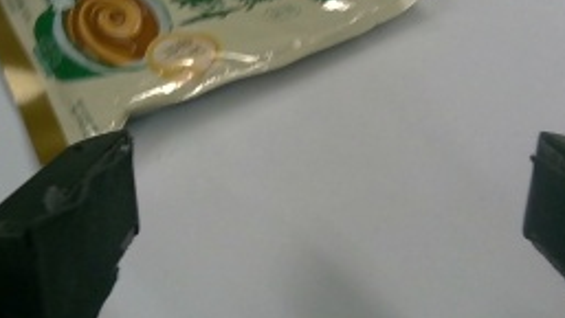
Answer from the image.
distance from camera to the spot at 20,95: 19 cm.
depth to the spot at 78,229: 7 cm.
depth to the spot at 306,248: 16 cm.
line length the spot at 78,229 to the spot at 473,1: 22 cm.
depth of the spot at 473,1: 23 cm.
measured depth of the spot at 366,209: 17 cm.
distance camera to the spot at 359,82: 20 cm.
